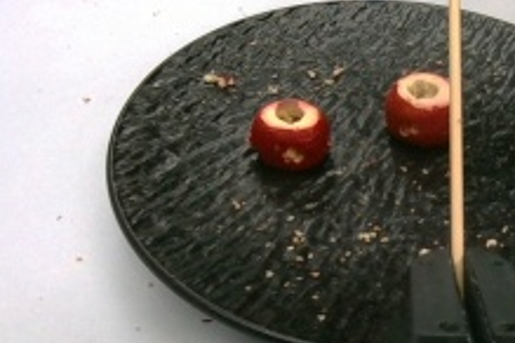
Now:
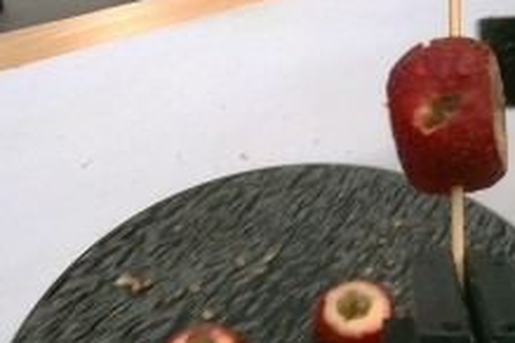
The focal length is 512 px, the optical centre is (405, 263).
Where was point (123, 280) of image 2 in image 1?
[210, 77]
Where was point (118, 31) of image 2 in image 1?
out of view
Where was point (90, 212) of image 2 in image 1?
[167, 46]
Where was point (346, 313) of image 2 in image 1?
[416, 94]
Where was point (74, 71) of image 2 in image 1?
out of view
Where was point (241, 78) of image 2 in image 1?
out of view
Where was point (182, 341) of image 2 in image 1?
[273, 107]
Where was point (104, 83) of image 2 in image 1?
out of view
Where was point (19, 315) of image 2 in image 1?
[115, 116]
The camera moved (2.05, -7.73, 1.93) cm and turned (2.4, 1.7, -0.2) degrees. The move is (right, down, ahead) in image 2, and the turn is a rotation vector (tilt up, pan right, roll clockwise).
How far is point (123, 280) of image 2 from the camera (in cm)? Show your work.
Match in image 1: (210, 77)
Lens distortion: small
With the camera's turn undone = (210, 77) rotated by (-2.4, -1.7, 0.2) degrees = (196, 98)
Disparity in y = 98 − 280 = -182 px
Pixels from centre = 98 − 263 = -165 px
Depth = (focal length × move down − pixels from centre × move ahead) ÷ disparity = (512 × (-7.73) − (-165) × 1.93) ÷ (-182) = (-3957.76 − (-318.45)) ÷ (-182) = -3639.31 ÷ (-182) = 20.0 cm
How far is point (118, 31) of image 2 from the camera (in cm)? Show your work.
Match in image 1: out of view, so can't triangulate
Estimated depth ≈ 37.6 cm
